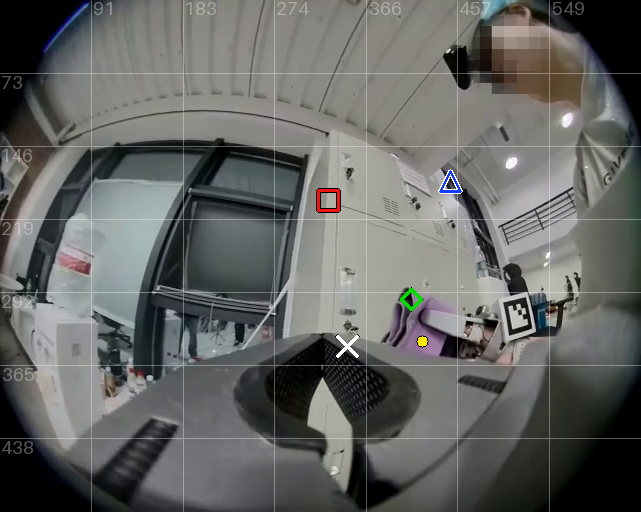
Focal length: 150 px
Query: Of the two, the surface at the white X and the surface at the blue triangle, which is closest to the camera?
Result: The surface at the white X.
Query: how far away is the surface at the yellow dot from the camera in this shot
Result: ~204 millimeters.
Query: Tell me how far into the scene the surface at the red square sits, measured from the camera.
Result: ~405 millimeters.
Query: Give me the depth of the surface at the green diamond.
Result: ~227 millimeters.
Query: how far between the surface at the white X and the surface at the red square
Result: ~383 millimeters.
